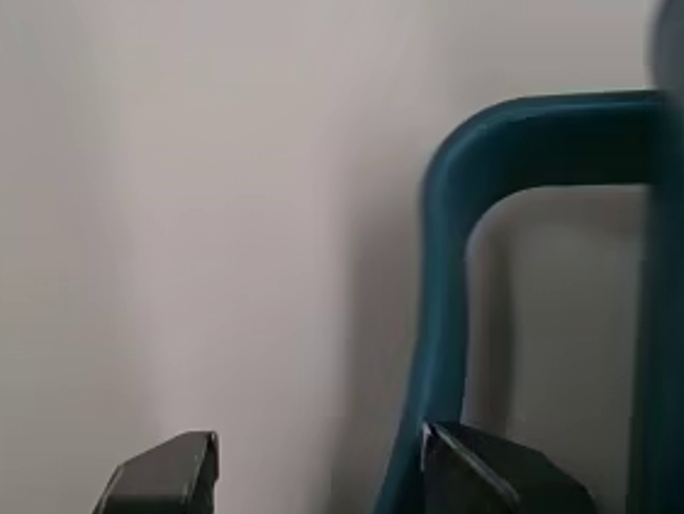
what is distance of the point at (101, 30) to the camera 15.4 cm
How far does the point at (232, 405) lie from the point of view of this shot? 12.9 cm
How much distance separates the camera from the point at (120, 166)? 14.5 cm
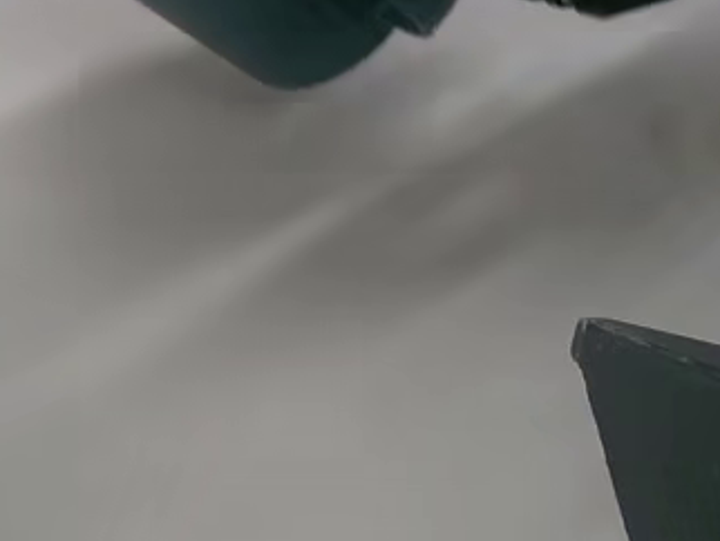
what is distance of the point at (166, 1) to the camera 22.8 cm
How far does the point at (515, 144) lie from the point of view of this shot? 30.8 cm
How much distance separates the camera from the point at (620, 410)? 9.9 cm
